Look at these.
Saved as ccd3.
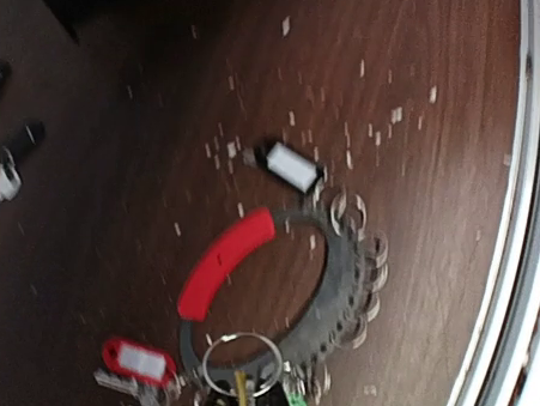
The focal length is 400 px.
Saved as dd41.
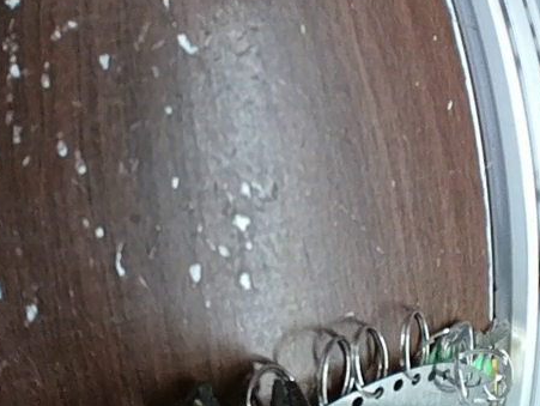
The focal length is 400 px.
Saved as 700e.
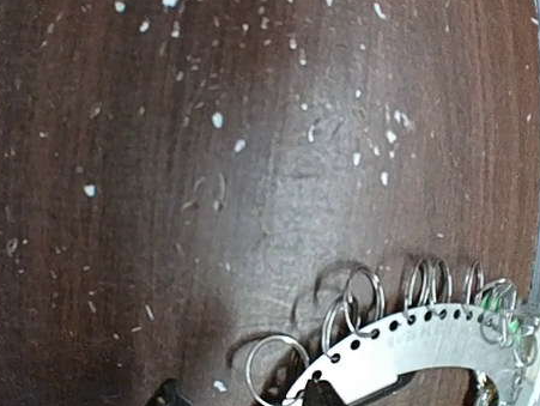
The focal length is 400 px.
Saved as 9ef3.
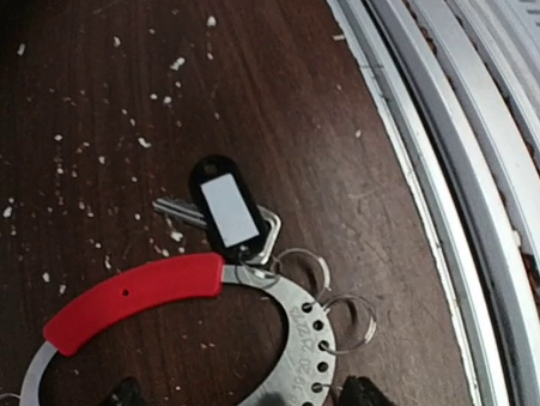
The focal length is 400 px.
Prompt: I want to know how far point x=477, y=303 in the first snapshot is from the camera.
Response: 0.226 m

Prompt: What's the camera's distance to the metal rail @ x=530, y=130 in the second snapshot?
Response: 0.166 m

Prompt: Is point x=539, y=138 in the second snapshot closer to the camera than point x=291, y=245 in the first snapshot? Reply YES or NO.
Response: YES

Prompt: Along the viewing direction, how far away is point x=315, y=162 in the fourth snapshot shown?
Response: 0.174 m

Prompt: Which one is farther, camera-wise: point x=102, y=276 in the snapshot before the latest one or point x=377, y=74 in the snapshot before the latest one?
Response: point x=377, y=74 in the snapshot before the latest one

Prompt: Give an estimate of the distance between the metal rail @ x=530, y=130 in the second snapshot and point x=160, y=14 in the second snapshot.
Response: 0.172 m

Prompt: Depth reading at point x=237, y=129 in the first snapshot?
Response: 0.260 m

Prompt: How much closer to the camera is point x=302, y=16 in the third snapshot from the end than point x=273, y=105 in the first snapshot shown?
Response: 0.152 m

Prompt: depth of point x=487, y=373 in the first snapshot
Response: 0.217 m

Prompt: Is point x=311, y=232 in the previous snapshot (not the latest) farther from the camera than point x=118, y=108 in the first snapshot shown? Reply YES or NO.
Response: NO

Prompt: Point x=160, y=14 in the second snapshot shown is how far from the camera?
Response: 0.091 m

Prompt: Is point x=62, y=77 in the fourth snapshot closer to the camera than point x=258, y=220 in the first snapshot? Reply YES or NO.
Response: YES

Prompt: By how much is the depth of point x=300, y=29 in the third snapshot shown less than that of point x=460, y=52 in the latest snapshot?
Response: 0.075 m

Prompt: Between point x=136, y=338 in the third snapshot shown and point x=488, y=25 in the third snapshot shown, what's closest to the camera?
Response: point x=136, y=338 in the third snapshot shown

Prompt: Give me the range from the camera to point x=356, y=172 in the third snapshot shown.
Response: 0.132 m

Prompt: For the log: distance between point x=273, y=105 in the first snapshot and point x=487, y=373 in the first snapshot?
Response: 0.224 m

